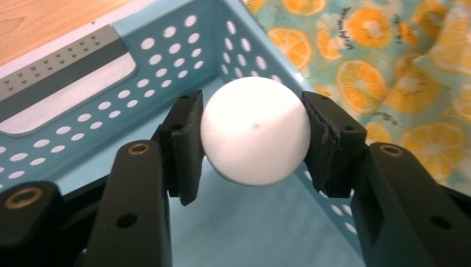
check: width of the white ball < 0.7 in? Answer: No
Report the depth value at the citrus-print cloth. Use inches. Answer: 9
which is deeper the white ball or the light blue perforated basket Answer: light blue perforated basket
